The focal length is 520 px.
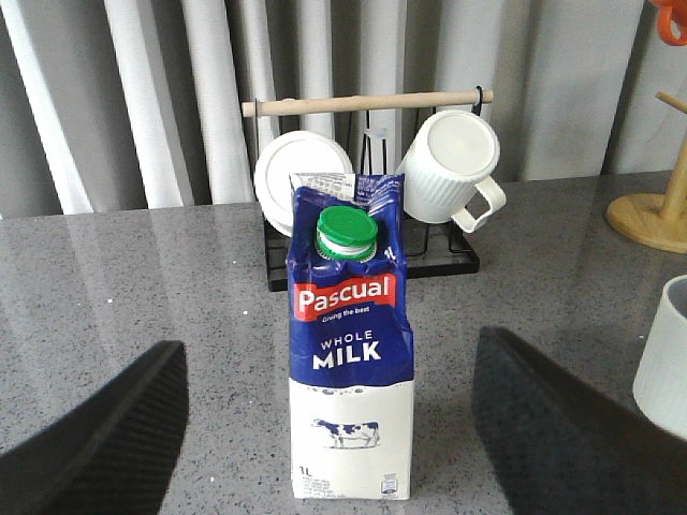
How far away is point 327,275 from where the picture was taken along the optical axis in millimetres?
255

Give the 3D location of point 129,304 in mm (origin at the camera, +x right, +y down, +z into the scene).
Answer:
(-210, 69, 518)

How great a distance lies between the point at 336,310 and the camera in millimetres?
261

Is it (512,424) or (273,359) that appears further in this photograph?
(273,359)

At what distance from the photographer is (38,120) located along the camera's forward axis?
24.43 inches

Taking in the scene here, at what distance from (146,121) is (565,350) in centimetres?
51.1

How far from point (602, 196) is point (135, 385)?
0.723 meters

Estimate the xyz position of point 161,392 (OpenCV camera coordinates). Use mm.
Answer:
(-32, 28, 93)

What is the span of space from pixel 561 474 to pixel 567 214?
0.636m

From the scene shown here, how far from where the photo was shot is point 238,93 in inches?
24.82

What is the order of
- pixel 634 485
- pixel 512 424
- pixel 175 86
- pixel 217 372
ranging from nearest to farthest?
pixel 634 485
pixel 512 424
pixel 217 372
pixel 175 86

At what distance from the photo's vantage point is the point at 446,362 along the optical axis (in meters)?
0.443

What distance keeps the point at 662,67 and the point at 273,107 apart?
53.5 centimetres

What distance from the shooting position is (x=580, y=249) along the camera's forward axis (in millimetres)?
592

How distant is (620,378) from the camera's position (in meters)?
0.426

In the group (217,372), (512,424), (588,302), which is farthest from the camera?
(588,302)

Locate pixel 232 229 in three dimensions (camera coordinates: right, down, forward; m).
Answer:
(-0.136, -0.006, 0.642)

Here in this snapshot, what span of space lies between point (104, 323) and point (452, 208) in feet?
1.135

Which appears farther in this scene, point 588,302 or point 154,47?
point 154,47

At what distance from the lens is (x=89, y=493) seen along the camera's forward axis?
2.73 inches

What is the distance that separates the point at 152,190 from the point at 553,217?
1.660 feet

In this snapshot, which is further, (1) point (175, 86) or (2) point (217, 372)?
(1) point (175, 86)

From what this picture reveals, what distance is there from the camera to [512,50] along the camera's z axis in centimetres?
66.7
